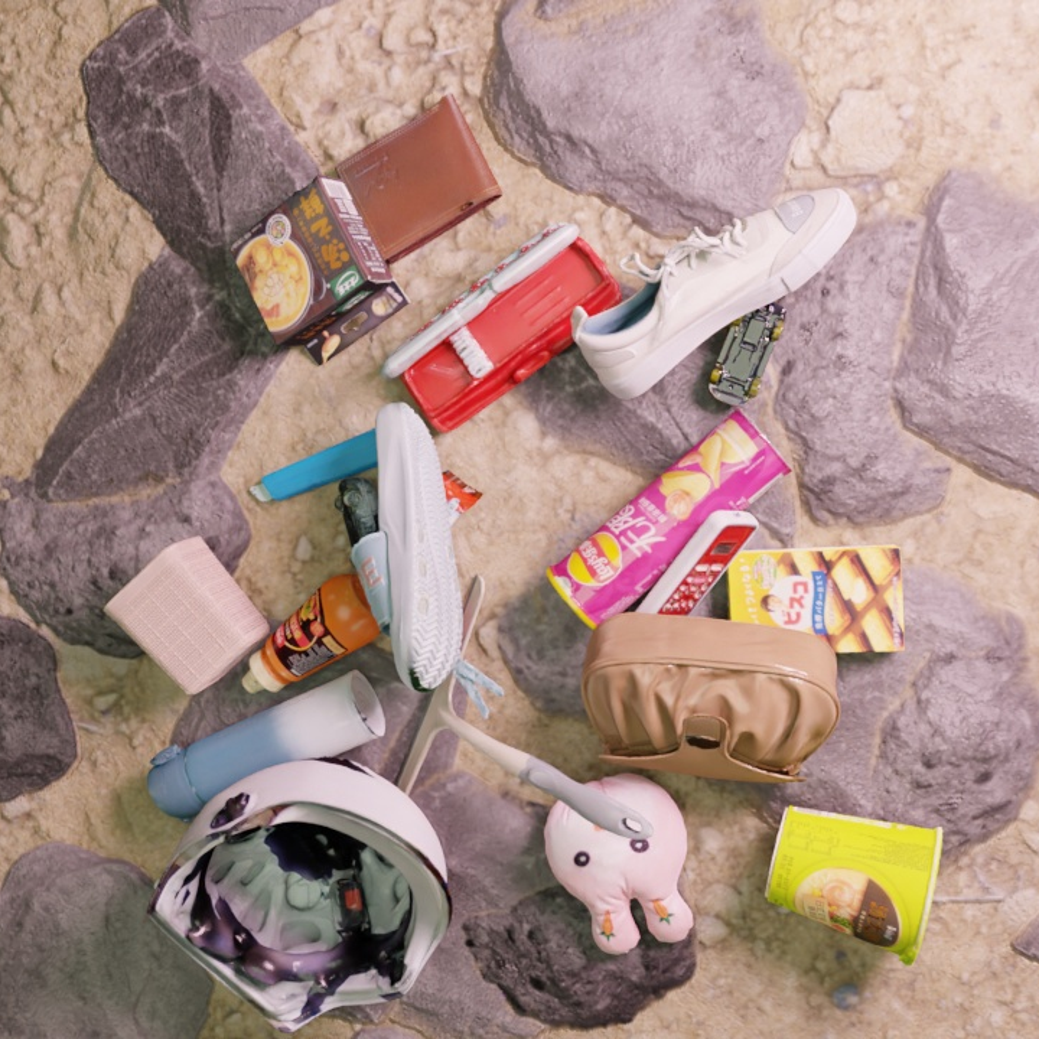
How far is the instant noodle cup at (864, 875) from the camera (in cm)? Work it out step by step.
Endpoints: (769, 866), (932, 898)
Physical size ≈ 13.5 cm
Size in pixels = sqrt((932 - 769)^2 + (898 - 866)^2) = 166 px
Focal length ≈ 1320 px
Depth = focal length * physical size / size in pixels = 1320 * 13.5 / 166 = 107.3 cm
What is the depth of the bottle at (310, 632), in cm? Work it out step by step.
Endpoints: (241, 680), (370, 610)
Physical size ≈ 13.1 cm
Size in pixels = sqrt((370 - 241)^2 + (680 - 610)^2) = 147 px
Depth = focal length * physical size / size in pixels = 1320 * 13.1 / 147 = 117.6 cm
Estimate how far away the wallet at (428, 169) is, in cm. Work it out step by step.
Endpoints: (362, 217), (480, 146)
Physical size ≈ 12.0 cm
Size in pixels = sqrt((480 - 362)^2 + (217 - 146)^2) = 138 px
Depth = focal length * physical size / size in pixels = 1320 * 12.0 / 138 = 114.8 cm
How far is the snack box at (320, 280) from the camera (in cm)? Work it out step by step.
Endpoints: (279, 205), (352, 343)
Physical size ≈ 13.6 cm
Size in pixels = sqrt((352 - 279)^2 + (343 - 205)^2) = 156 px
Depth = focal length * physical size / size in pixels = 1320 * 13.6 / 156 = 115.1 cm
